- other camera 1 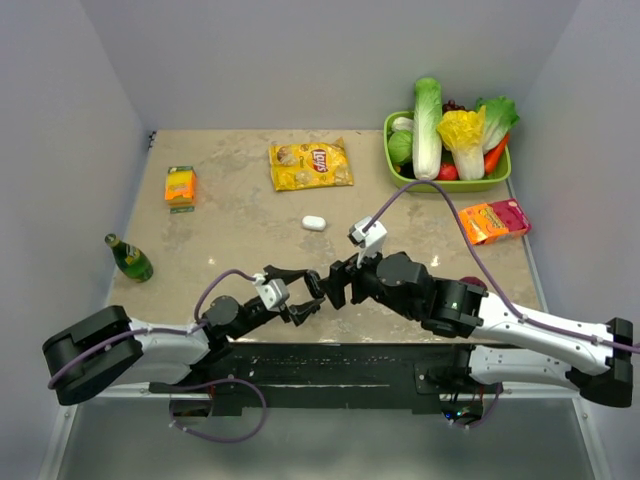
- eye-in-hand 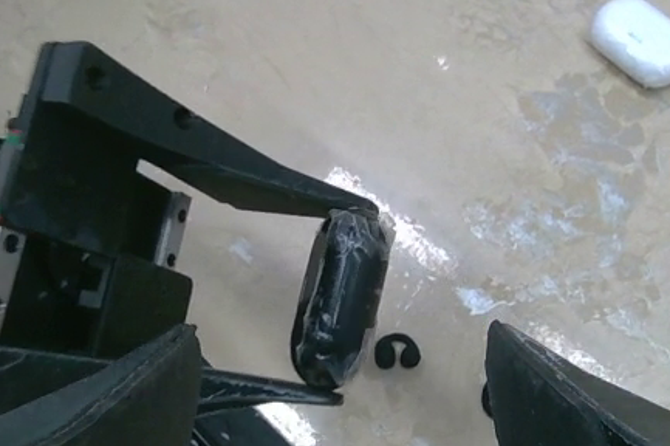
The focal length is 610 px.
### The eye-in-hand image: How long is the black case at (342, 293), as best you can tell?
about 0.064 m

